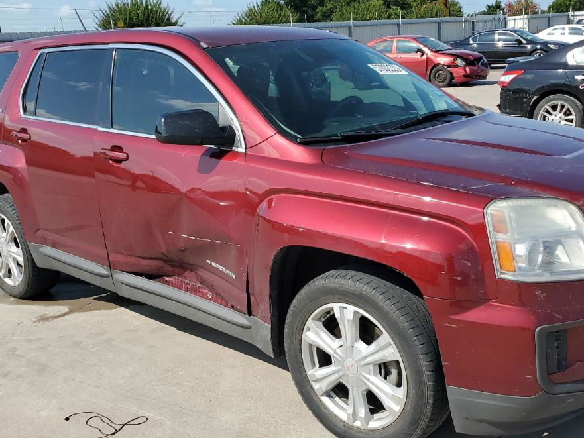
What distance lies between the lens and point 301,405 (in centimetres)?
353

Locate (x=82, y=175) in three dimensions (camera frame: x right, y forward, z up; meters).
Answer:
(-1.23, 4.18, 0.25)

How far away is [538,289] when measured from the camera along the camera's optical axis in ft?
8.24

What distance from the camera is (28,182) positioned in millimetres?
4684

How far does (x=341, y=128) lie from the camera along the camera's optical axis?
3453 millimetres

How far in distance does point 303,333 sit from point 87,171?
1782mm

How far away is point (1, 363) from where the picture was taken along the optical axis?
4237mm

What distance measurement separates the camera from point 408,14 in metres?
48.5

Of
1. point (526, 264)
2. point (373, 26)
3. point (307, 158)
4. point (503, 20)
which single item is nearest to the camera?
point (526, 264)

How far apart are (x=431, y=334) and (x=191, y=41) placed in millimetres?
2029

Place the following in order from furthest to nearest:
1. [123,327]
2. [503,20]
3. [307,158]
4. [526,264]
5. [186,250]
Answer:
[503,20], [123,327], [186,250], [307,158], [526,264]

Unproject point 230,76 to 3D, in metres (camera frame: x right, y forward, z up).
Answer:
(-0.31, 3.55, 0.71)

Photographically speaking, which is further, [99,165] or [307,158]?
[99,165]

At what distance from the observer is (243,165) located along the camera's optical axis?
3.30 meters

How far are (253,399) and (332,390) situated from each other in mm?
592

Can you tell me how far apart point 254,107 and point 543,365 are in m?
1.75

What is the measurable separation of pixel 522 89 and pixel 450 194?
785cm

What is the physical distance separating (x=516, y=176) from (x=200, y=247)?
1586mm

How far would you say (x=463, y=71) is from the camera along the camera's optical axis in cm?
1965

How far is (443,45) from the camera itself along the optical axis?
21.2 meters

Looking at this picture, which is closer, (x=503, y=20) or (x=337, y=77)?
(x=337, y=77)

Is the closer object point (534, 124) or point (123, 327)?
point (534, 124)

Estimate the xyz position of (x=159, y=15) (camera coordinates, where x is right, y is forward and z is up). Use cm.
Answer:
(-541, 2922, 829)
